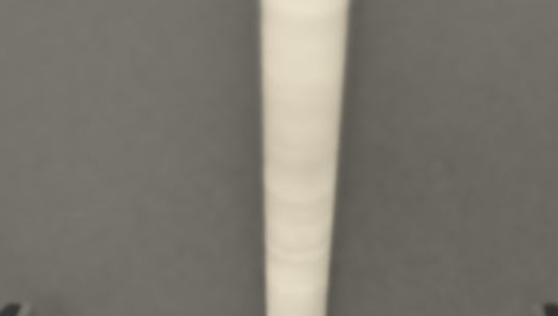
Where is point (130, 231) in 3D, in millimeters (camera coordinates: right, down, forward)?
(-23, 11, 101)

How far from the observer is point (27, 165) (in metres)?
0.094

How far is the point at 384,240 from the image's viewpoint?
99mm

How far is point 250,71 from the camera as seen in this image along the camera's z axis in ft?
0.270

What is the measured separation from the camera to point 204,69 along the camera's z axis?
0.271 ft

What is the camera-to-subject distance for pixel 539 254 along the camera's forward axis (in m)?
0.099

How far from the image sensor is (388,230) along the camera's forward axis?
0.098m

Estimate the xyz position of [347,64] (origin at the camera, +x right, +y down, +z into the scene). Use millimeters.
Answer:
(9, -12, 81)

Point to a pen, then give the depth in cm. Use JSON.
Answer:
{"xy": [300, 150], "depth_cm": 7.8}

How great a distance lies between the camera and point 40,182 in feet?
0.315

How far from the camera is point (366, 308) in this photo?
109 mm
